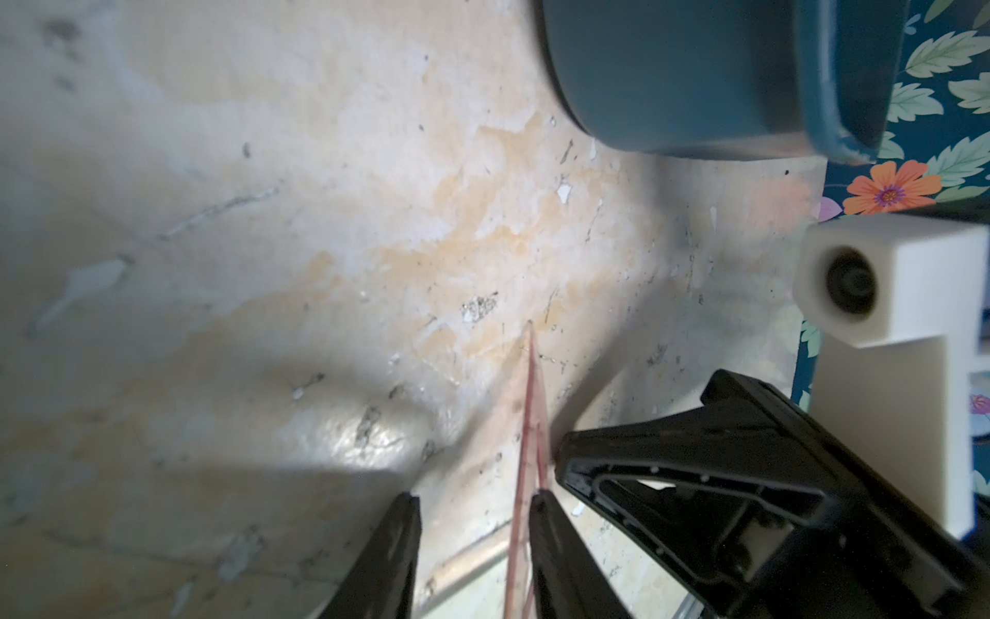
TCP lateral offset to the triangle seen at (x=532, y=423): right 1.8 centimeters
the dark teal storage box seen at (x=696, y=81) from gripper fingertips: 11.1 centimeters
the triangle seen at (x=532, y=423) forward separation from fingertips along the approach axis: 2.4 centimeters
